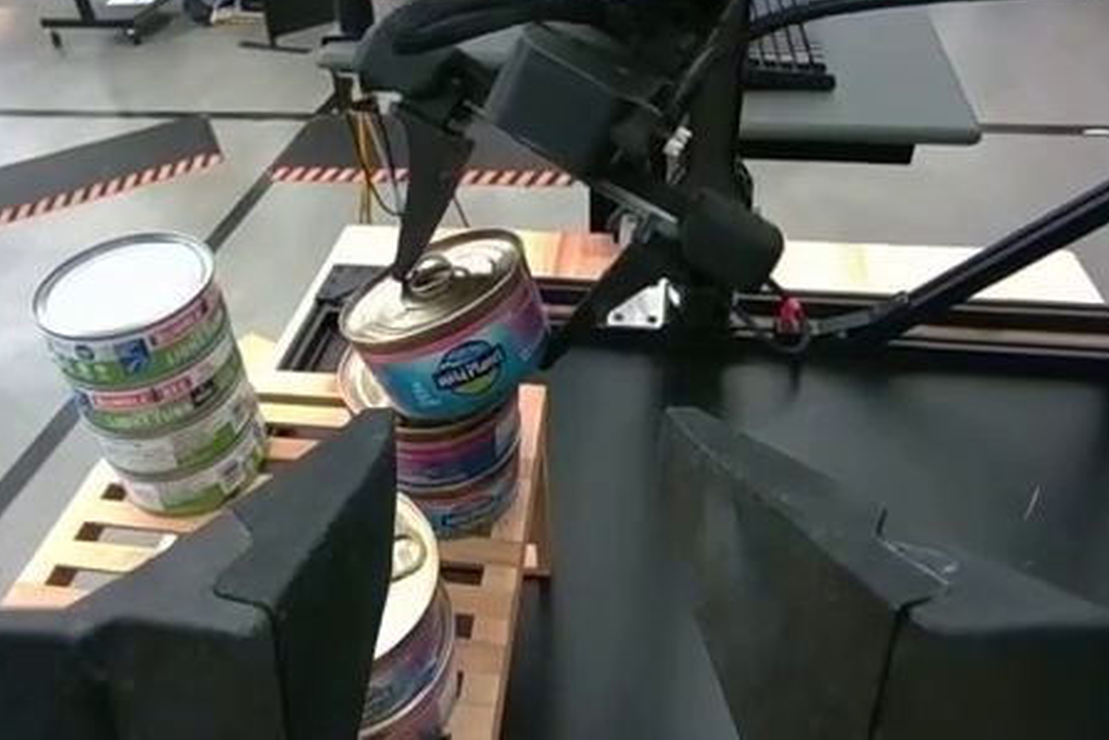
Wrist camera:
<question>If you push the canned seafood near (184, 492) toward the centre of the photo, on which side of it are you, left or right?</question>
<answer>Left.</answer>
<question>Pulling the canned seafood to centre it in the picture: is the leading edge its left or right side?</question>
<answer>Right.</answer>
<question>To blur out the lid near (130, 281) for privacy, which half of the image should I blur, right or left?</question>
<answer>Left.</answer>
